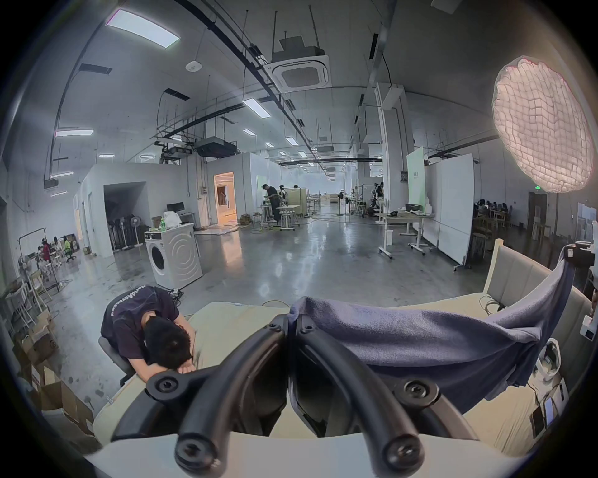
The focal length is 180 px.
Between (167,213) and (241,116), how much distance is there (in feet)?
17.98

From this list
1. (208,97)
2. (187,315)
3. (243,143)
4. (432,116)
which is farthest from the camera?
(243,143)

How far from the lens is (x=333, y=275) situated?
2.48 m

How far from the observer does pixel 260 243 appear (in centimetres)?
433.3

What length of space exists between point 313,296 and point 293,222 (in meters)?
4.51

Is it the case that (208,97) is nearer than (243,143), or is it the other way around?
(208,97)

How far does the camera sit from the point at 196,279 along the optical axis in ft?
7.73

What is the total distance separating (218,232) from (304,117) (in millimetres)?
5680

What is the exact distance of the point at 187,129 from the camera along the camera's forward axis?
16.490 ft

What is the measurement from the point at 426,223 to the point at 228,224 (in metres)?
6.97

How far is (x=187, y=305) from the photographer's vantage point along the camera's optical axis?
173.8 centimetres

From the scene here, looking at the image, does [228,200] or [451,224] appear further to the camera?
[228,200]

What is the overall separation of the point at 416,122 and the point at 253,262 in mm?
7182

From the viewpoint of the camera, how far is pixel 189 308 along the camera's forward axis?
5.512ft

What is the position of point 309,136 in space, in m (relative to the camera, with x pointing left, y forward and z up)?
(-0.467, 7.086, 4.664)

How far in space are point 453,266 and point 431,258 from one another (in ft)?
1.59

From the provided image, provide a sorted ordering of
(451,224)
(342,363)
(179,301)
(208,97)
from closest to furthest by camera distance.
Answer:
(342,363), (179,301), (451,224), (208,97)

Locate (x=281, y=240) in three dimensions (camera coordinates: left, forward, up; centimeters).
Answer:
(45.6, 456.0, -0.8)

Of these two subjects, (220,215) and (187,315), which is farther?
(220,215)

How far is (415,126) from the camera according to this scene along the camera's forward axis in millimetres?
4701

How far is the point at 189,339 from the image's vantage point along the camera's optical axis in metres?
0.62

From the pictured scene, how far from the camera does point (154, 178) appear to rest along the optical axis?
4.84 metres

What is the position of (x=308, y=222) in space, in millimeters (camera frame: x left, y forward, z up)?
(-337, 6501, 656)
